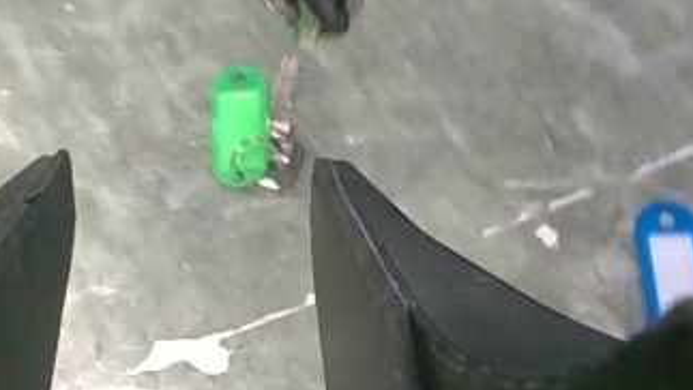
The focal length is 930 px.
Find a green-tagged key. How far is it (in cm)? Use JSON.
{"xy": [241, 88], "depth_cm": 36.3}
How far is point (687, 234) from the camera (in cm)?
31.0
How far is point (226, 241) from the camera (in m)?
0.34
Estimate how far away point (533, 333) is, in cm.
7.7
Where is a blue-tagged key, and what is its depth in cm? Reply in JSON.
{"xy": [670, 232], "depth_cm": 31.1}
